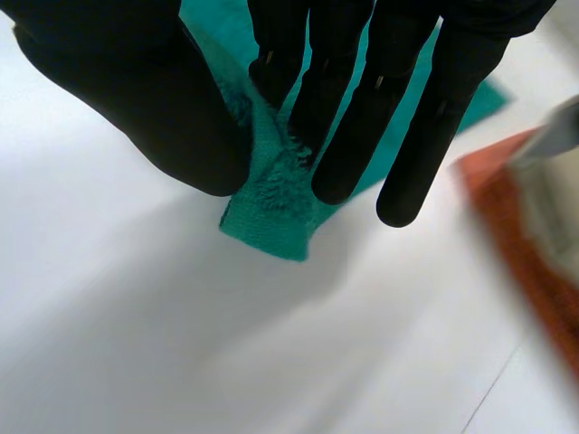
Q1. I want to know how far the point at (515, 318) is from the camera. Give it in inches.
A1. Approx. 9.7 inches.

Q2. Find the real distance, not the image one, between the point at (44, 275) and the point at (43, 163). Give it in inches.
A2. Approx. 2.3 inches.

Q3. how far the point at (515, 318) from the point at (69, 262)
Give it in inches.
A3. Approx. 11.1 inches.

